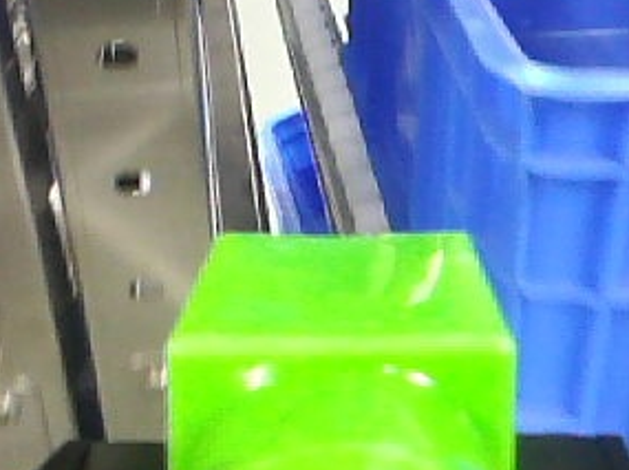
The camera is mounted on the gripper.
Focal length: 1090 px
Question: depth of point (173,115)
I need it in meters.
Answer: 0.353

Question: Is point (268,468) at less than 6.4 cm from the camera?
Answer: no

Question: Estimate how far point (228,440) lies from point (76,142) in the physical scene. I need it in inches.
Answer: 10.9

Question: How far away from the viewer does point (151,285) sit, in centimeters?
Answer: 39.3

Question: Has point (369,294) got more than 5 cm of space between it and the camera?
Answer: yes

